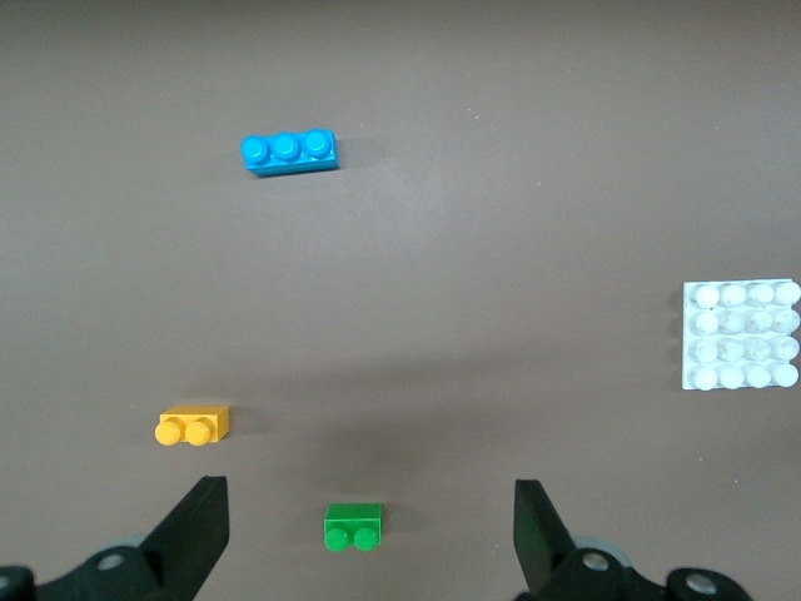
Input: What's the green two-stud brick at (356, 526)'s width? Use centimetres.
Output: About 6.3 centimetres across.
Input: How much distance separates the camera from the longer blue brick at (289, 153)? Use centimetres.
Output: 49.0 centimetres or so.
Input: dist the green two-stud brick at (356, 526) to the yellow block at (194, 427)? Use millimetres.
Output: That's roughly 205 millimetres.
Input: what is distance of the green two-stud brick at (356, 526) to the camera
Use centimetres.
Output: That's 53.4 centimetres.
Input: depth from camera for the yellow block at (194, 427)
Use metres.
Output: 0.510 metres, roughly.
